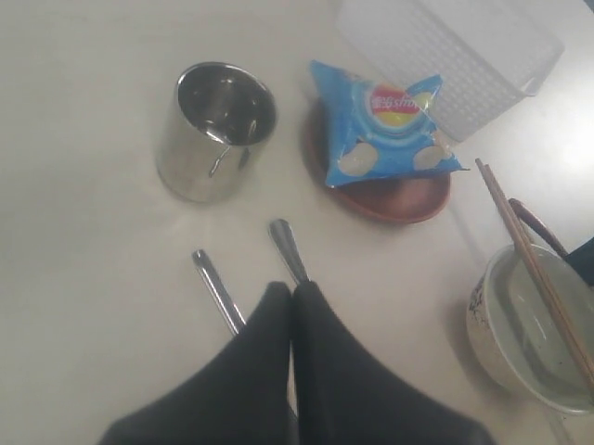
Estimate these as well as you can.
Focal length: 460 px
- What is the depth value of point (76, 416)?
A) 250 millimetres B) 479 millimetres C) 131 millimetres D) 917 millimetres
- A
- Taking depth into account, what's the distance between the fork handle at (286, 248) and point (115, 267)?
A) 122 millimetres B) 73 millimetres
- A
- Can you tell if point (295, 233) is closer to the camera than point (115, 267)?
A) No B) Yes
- A
